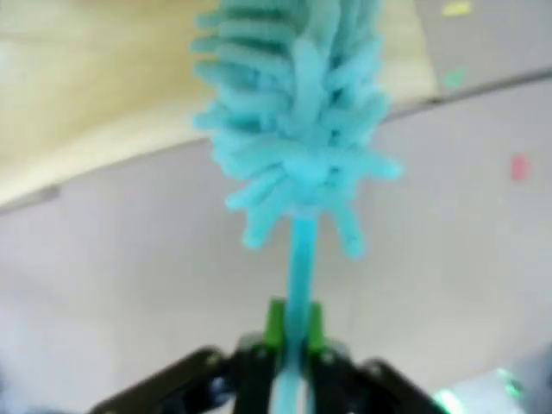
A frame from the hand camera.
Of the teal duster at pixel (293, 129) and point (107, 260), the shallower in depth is the teal duster at pixel (293, 129).
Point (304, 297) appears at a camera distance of 13 cm.
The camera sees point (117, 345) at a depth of 42 cm.
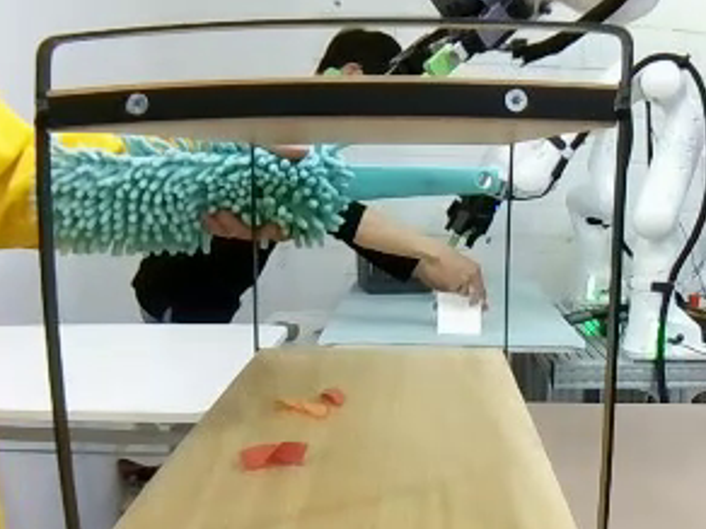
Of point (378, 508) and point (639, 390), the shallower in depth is point (378, 508).
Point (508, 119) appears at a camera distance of 28 cm.
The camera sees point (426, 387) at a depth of 57 cm.
